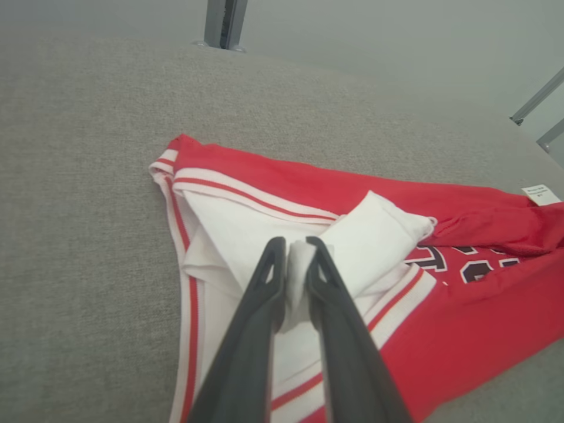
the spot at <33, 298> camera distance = 13 cm
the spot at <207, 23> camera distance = 57 cm
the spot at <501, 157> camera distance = 38 cm
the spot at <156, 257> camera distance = 16 cm
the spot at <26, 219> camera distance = 15 cm
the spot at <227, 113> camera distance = 25 cm
